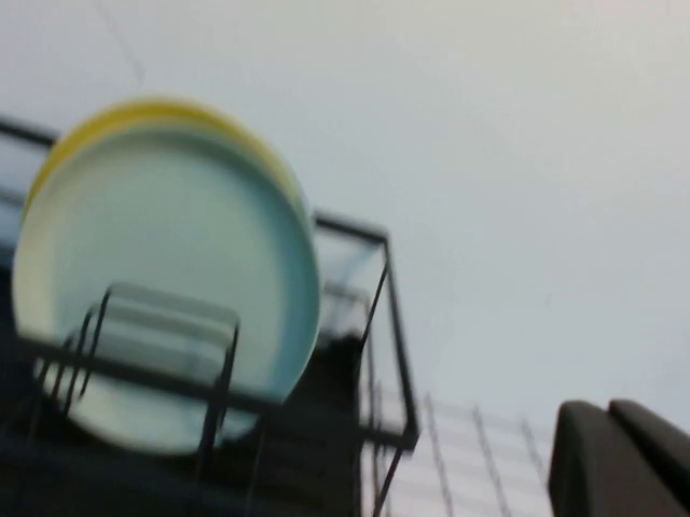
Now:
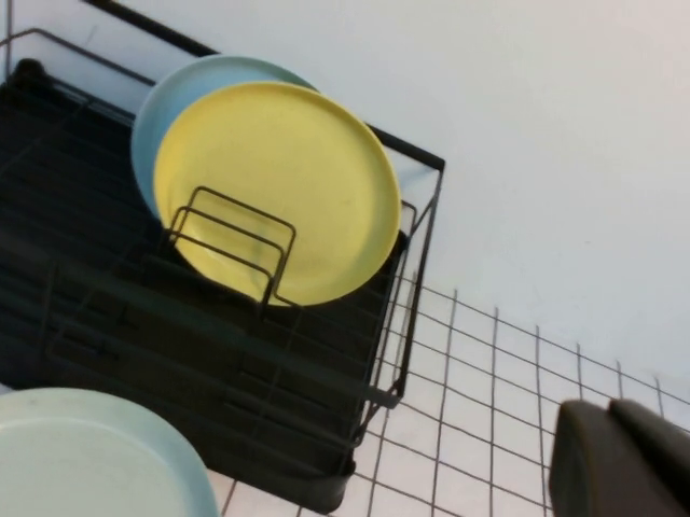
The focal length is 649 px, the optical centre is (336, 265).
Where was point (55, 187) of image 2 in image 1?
out of view
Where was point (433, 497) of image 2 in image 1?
out of view
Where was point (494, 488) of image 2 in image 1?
out of view
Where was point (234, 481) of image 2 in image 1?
out of view
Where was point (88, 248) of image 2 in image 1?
out of view
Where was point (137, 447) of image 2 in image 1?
out of view
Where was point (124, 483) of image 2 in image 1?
out of view
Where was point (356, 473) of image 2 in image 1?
out of view
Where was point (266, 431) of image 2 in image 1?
out of view
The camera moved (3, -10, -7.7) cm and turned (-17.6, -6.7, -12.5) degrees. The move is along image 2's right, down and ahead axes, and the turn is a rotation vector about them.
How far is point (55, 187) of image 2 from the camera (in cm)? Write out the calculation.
Match in image 1: out of view, so can't triangulate
Depth by eye ≈ 54.4 cm
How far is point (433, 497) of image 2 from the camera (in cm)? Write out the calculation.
Match in image 1: out of view, so can't triangulate
Depth by eye ≈ 50.4 cm
